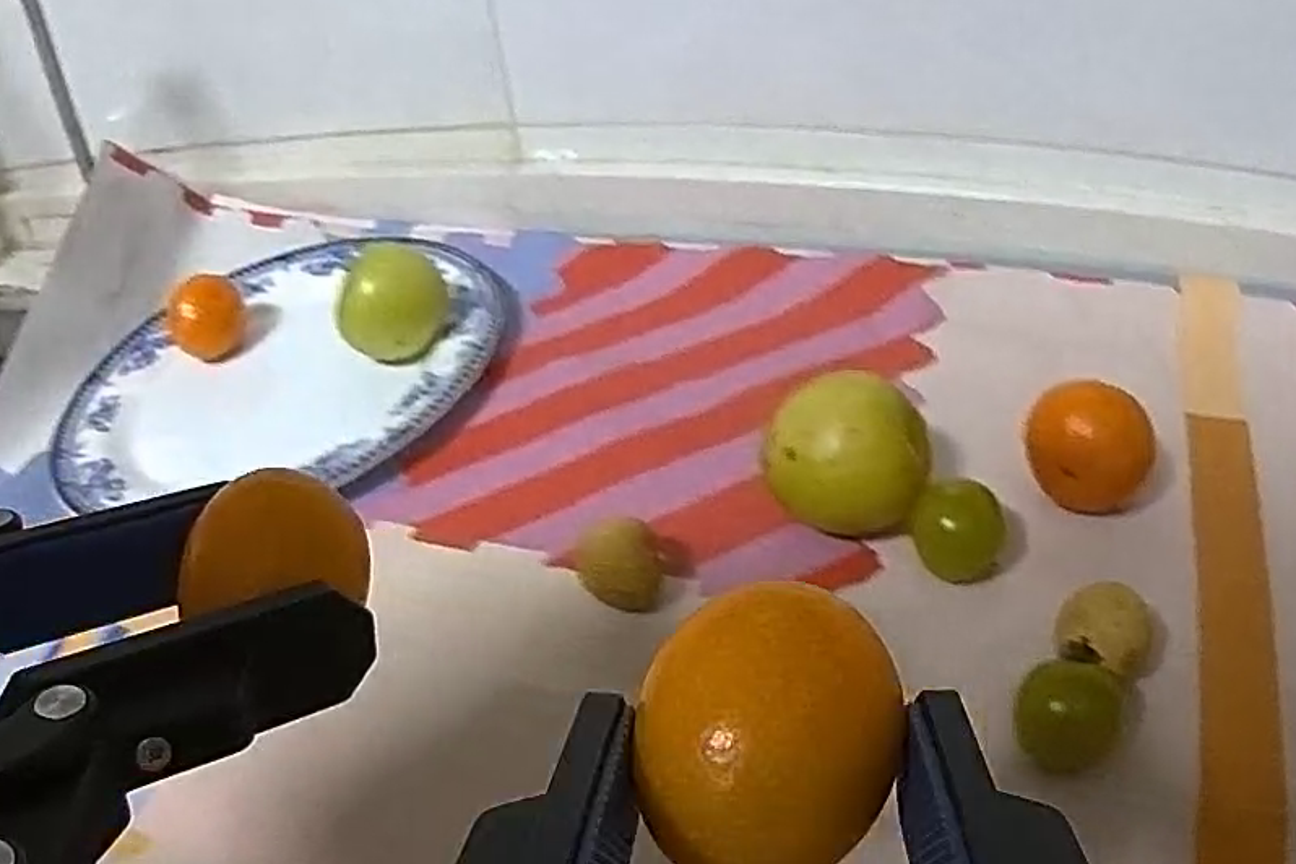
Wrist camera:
Quick one: in the image, is the big yellow-green fruit at (850, 450) right of the blue-rimmed white plate at (220, 429) or left of it?

right

Can you confirm whether the big yellow-green fruit at (850, 450) is wider than 2.1 centimeters? Reply YES or NO.

YES

